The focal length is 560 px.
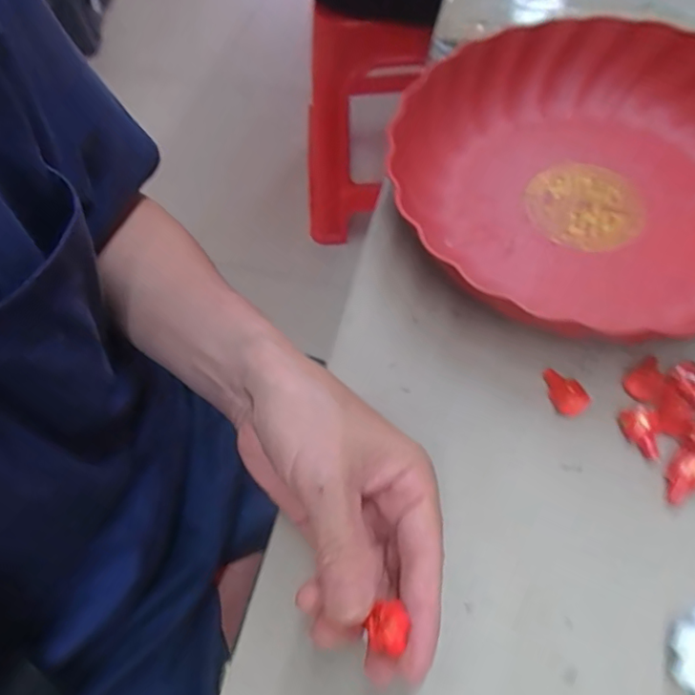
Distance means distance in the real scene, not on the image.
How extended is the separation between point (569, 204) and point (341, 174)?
0.806 m

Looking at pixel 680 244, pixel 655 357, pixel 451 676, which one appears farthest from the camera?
pixel 680 244

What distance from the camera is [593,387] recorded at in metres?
0.301

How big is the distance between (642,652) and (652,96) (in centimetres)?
34.1

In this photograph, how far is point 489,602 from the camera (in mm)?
251

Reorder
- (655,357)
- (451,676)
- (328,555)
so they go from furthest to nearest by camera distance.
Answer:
(655,357) → (451,676) → (328,555)

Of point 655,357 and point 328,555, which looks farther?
point 655,357

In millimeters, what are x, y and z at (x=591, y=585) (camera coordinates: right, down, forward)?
(111, 109, 256)

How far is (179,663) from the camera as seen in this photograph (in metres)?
0.379

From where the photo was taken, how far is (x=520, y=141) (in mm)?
392

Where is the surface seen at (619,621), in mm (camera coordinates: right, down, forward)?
(120, 121, 247)

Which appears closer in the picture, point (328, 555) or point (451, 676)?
point (328, 555)

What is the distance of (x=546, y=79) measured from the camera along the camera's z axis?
1.286 ft

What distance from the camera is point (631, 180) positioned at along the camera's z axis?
0.365 metres

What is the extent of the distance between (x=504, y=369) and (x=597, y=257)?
0.316ft

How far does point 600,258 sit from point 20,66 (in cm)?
31.3

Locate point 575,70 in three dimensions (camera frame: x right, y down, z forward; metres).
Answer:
(0.157, -0.191, 0.386)

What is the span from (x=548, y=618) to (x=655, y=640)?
0.044m

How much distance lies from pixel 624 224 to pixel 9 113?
0.333 metres

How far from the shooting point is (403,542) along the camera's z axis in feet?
0.722

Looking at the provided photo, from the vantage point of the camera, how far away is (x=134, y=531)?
35.9 centimetres

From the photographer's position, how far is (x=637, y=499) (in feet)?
0.896
